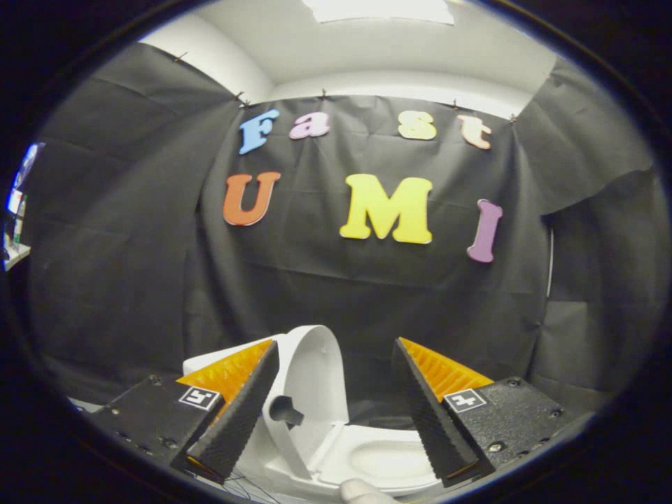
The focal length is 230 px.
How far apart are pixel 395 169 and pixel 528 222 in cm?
71.1

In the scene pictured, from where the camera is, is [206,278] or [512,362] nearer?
[512,362]

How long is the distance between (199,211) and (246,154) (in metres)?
0.485

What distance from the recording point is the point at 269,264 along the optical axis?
1.049 metres

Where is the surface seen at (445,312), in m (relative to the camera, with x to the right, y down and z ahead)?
(0.479, 0.304, 0.872)

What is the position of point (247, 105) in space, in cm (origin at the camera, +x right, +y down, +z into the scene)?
(-68.2, -128.1, 124.7)

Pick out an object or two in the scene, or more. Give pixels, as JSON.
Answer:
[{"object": "white oval plastic toilet lid", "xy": [315, 393]}, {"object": "white tank", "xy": [200, 363]}]

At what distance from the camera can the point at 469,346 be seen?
2.670 ft

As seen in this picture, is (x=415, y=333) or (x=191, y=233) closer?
(x=415, y=333)

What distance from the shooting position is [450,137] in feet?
3.041

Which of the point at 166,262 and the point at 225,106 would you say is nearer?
the point at 166,262

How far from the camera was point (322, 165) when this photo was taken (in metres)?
1.067

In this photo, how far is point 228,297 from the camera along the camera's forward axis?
1030 mm

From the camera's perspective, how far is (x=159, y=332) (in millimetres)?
812

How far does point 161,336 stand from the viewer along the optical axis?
2.679 ft

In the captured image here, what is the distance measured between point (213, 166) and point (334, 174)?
29.98 inches

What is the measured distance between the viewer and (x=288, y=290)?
3.344ft

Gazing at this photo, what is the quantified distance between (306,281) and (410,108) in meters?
1.281
